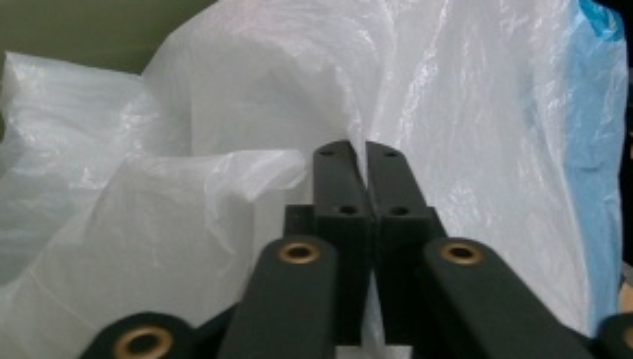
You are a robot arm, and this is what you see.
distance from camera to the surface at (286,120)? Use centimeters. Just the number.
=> 13
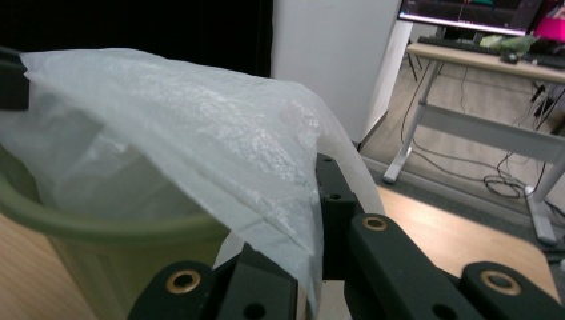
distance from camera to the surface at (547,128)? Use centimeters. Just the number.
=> 260
